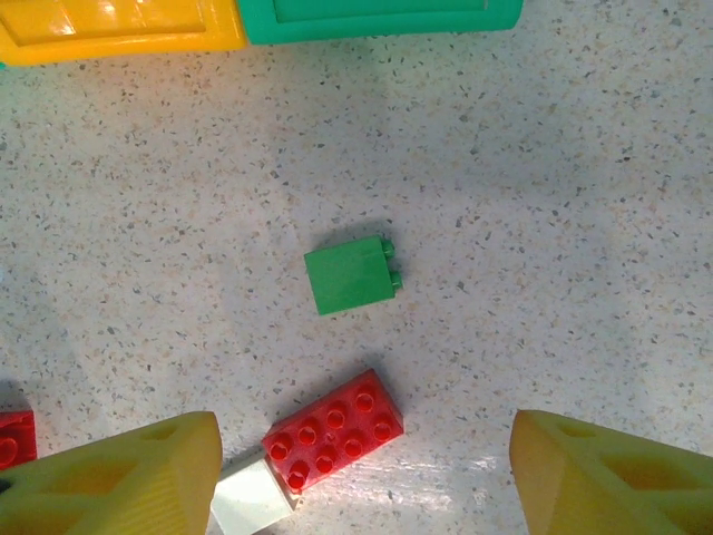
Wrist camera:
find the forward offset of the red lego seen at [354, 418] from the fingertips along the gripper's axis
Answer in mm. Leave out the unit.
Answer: 88
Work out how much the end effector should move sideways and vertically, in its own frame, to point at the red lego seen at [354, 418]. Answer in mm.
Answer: 3 left and 83 down
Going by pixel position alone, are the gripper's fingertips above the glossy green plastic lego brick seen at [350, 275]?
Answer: no
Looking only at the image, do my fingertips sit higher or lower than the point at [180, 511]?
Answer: higher
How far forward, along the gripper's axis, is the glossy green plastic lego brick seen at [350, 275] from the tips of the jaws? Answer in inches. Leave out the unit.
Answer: 4.7
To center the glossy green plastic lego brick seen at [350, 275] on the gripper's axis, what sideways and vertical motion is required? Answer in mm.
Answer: 6 left and 23 down
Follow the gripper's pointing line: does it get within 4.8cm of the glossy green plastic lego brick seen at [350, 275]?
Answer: yes
